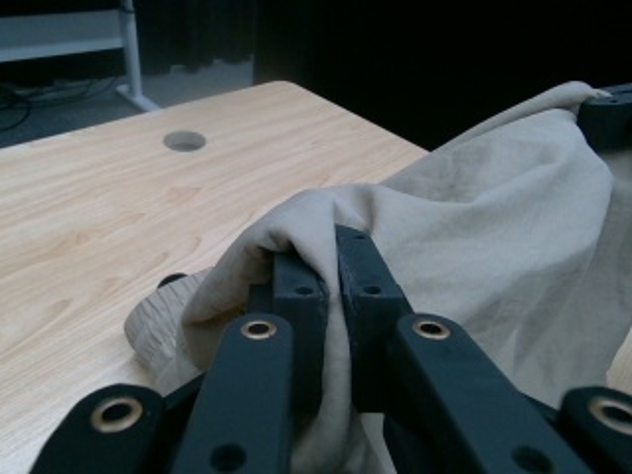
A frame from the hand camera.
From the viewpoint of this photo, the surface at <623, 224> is 9 in away.
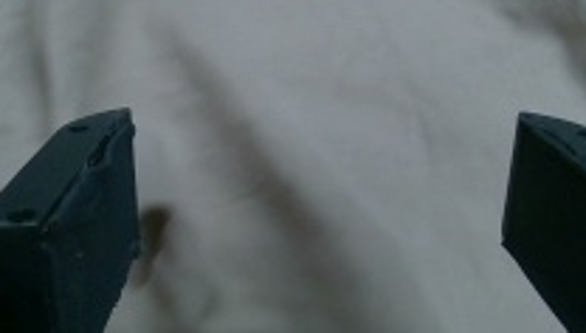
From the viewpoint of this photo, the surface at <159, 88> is 7 in away.
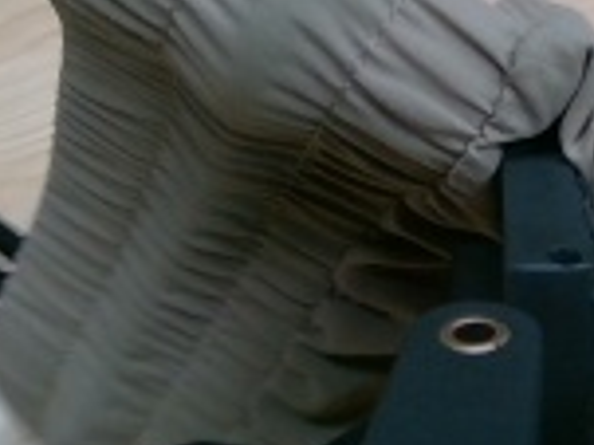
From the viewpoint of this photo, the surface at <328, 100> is 4 in away.
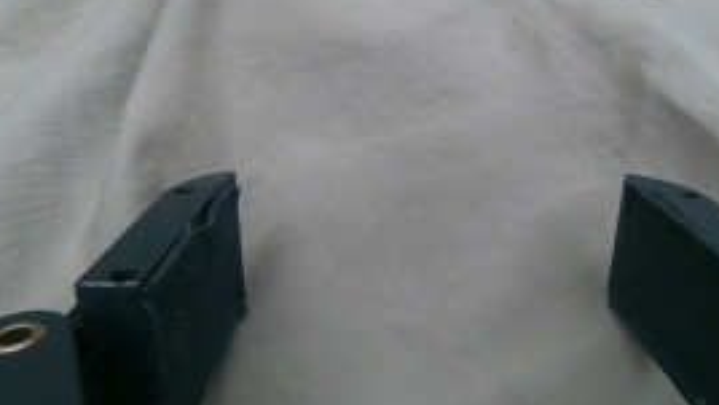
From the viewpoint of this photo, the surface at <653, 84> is 6 in away.
